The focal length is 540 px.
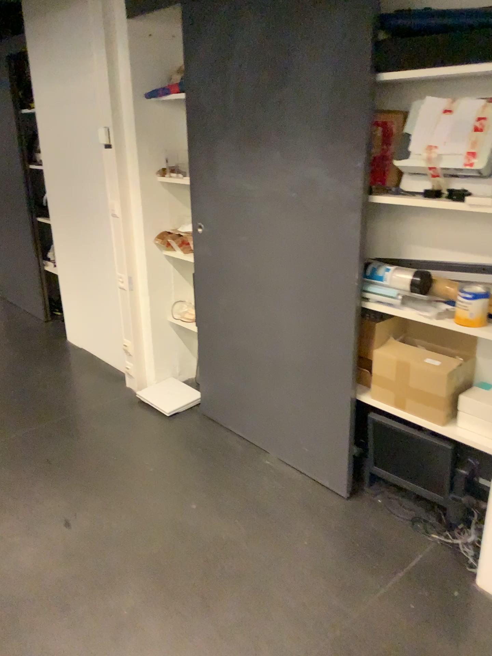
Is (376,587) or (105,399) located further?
(105,399)

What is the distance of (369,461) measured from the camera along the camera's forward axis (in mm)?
2330

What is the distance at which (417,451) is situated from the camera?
2.13 meters

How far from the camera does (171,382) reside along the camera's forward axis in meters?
3.35

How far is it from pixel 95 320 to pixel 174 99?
160cm

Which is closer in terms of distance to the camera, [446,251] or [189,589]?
[189,589]

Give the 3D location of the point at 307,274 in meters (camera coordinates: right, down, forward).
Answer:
(0.25, -0.19, 2.18)

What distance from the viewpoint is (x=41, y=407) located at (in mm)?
3141

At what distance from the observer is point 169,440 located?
2.79m

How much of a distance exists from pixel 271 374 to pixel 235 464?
48 centimetres

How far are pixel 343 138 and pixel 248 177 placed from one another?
1.73 ft

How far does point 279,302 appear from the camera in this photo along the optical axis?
2.35 metres

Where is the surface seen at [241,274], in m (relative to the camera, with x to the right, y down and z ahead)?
(-0.02, -0.21, 2.50)

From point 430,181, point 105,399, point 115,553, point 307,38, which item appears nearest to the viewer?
point 430,181

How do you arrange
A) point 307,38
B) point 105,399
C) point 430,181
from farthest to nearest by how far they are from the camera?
point 105,399, point 307,38, point 430,181

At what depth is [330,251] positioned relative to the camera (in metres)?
2.07

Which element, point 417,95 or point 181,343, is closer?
point 417,95

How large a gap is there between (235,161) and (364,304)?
2.74ft

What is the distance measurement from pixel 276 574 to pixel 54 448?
53.2 inches

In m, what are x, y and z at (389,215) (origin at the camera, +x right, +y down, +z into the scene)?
(0.58, -0.42, 2.19)

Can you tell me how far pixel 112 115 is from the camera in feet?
9.60

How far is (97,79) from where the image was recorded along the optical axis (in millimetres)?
2965

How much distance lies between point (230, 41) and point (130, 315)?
1.61 meters
